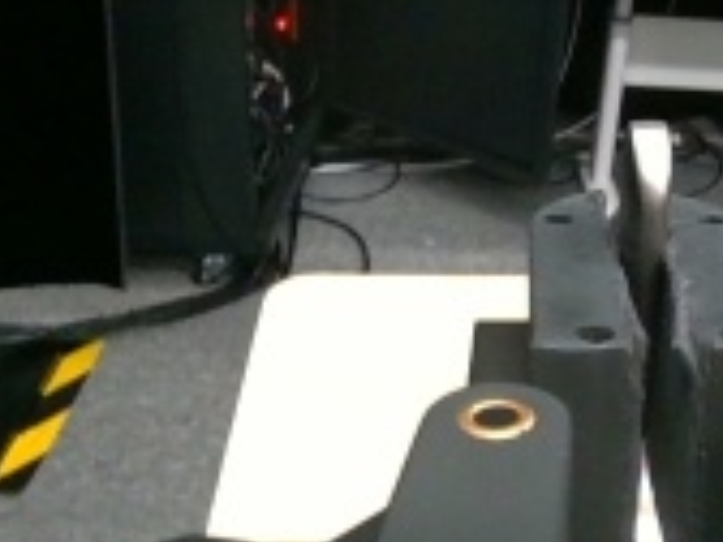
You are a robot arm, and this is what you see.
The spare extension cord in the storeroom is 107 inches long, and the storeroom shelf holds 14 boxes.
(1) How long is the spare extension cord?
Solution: 107 inches
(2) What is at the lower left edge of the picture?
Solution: Striped hazard tape
(3) How far is the thin pale utensil at [651, 187] from me, looking through this camera (m)? Just the number.
Solution: 0.1
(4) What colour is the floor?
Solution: The floor is grey.
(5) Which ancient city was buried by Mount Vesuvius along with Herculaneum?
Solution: Pompeii was buried by Mount Vesuvius along with Herculaneum.
(6) Where along the depth axis is point [695, 49], counting from the camera (m)? Just the number.
Solution: 1.8
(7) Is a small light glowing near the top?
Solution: Yes, a small red light is glowing near the top.
